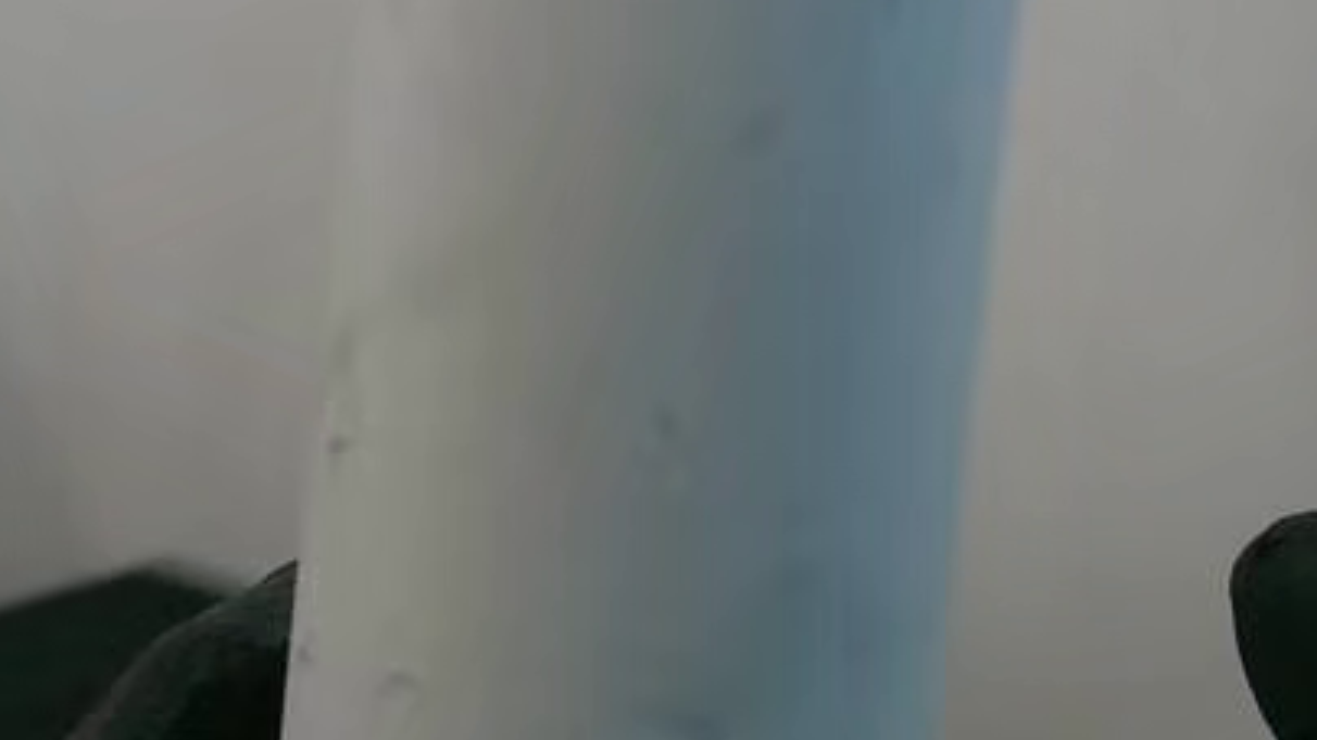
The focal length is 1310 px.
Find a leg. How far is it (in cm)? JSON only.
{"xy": [643, 490], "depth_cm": 5.5}
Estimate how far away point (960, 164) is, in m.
0.06
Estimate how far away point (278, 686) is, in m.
0.07
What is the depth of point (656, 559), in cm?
5.5
